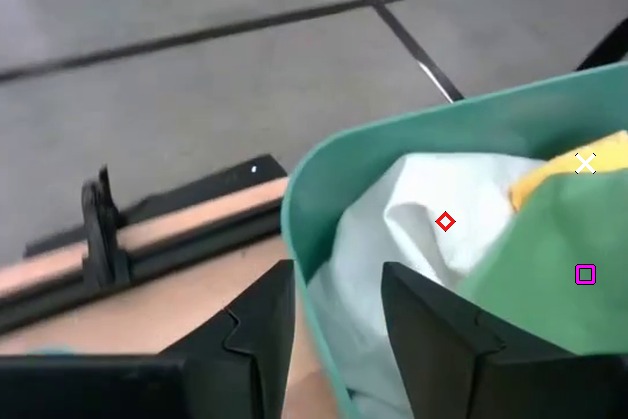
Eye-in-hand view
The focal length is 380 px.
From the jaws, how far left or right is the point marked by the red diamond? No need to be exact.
right 5 cm
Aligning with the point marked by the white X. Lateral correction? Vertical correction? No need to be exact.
right 15 cm, then up 1 cm
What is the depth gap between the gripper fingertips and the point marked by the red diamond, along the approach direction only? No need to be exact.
about 7 cm
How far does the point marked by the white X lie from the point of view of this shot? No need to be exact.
about 21 cm
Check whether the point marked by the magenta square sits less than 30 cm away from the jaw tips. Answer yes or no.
yes
